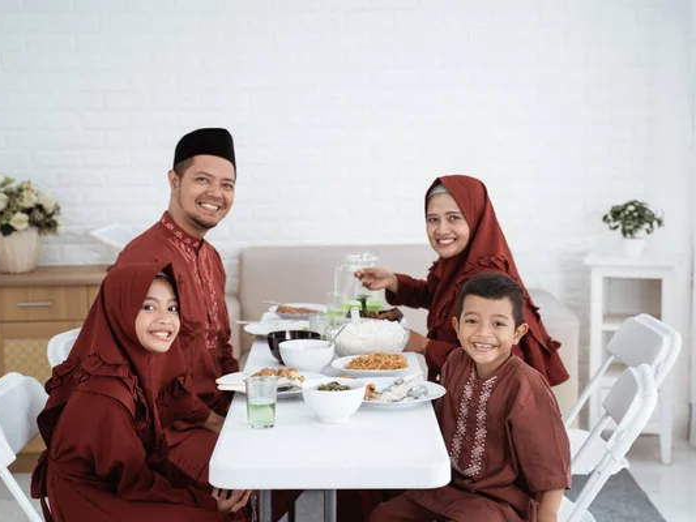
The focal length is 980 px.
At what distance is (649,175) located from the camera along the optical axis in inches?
181

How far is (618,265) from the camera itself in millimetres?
4318

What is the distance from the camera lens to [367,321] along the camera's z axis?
9.32 ft

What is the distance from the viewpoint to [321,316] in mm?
2921

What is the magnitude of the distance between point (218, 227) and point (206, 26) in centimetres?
93

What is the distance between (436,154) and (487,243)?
164 centimetres

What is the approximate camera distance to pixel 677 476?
13.2 ft

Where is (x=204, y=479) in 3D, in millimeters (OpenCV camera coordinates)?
(-384, 584, 2611)

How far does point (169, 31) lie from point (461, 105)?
1403mm

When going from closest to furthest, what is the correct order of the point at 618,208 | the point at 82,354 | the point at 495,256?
the point at 82,354, the point at 495,256, the point at 618,208

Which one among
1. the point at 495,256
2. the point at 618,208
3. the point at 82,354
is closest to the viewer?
the point at 82,354

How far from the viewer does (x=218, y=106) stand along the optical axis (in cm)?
457

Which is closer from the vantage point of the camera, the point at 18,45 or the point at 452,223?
the point at 452,223

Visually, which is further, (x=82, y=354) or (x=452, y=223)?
(x=452, y=223)

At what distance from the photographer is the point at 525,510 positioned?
2274 millimetres

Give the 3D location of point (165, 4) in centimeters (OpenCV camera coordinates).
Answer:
(-84, -118, 451)

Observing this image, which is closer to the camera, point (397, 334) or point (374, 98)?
point (397, 334)

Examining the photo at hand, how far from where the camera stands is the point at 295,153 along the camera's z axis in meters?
4.60

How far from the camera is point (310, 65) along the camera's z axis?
456 centimetres

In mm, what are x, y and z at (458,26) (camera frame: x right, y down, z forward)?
(518, -1093, 4546)

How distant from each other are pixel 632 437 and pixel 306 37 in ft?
9.45

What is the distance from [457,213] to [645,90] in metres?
1.96

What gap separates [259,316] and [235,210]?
522 mm
